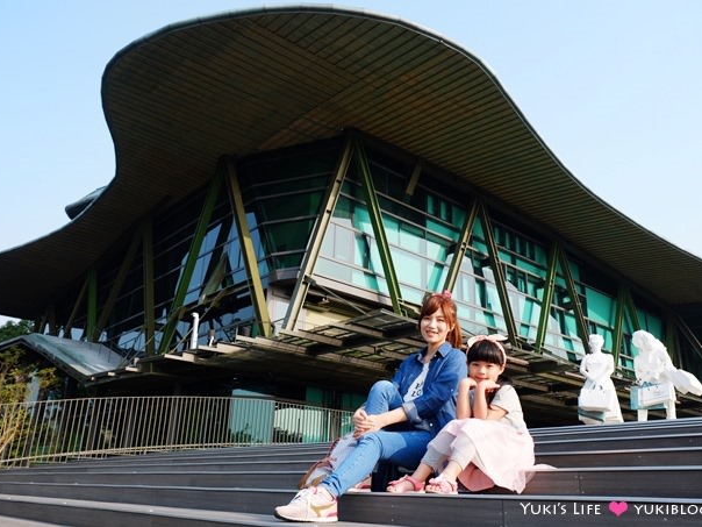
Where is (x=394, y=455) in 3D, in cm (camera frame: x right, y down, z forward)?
(27, 117, 387)

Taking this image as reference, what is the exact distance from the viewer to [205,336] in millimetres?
19074

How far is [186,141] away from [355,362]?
7.77m

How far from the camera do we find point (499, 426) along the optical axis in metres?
3.68

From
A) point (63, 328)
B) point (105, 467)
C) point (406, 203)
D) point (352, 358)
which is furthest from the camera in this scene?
point (63, 328)

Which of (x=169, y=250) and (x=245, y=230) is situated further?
(x=169, y=250)

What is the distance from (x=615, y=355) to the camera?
25784 mm

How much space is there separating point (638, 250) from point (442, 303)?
907 inches

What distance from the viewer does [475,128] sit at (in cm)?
1710

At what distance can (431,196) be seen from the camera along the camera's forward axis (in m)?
20.5

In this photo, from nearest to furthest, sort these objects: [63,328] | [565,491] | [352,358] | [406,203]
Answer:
1. [565,491]
2. [352,358]
3. [406,203]
4. [63,328]

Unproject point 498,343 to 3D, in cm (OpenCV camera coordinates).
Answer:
(97, 53, 418)

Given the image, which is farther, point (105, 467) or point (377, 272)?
point (377, 272)

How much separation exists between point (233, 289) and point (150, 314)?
5.14 m

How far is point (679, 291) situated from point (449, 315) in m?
27.9

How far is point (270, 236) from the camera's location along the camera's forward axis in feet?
59.7

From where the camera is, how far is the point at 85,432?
1489 centimetres

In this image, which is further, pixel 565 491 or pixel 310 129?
pixel 310 129

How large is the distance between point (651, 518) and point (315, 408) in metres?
15.0

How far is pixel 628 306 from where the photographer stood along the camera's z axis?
90.2ft

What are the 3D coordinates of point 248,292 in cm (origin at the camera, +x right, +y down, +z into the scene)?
(-290, 82, 1791)

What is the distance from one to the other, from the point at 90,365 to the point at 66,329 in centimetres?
810

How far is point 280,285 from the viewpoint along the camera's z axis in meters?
17.3
